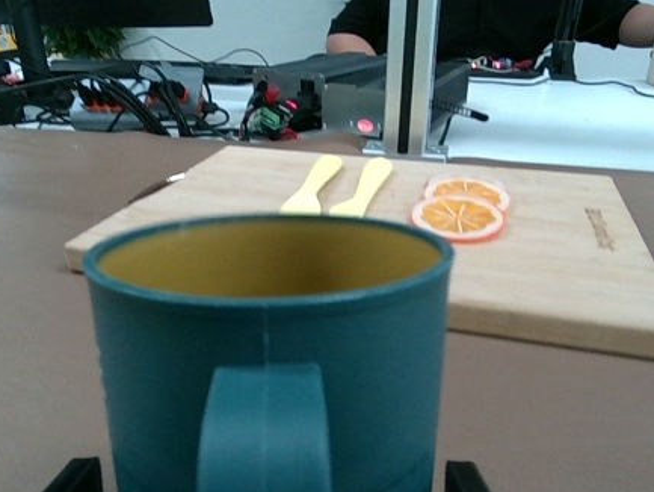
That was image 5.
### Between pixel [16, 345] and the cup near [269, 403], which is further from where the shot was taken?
Pixel [16, 345]

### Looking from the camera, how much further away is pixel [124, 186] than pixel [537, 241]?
About 14.0 centimetres

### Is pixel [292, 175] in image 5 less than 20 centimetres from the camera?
No

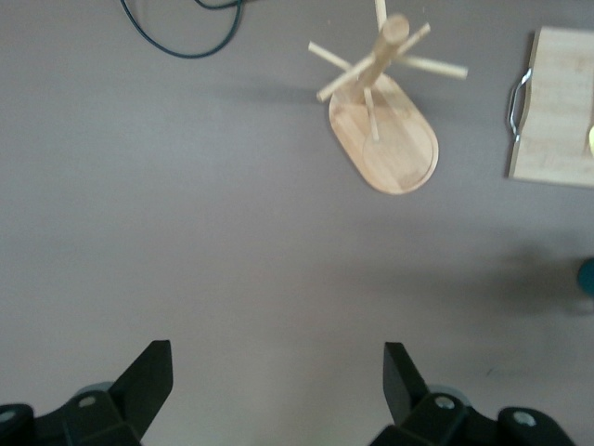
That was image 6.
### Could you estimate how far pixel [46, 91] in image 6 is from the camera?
About 62.0 centimetres

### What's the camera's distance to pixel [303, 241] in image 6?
About 64.3 centimetres

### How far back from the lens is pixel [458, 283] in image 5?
About 30.1 centimetres

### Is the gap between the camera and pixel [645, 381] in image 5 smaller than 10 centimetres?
No

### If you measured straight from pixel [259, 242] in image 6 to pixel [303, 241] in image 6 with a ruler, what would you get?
About 7.8 centimetres

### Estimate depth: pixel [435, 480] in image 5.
About 20.1 centimetres

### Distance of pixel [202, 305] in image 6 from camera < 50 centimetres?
No

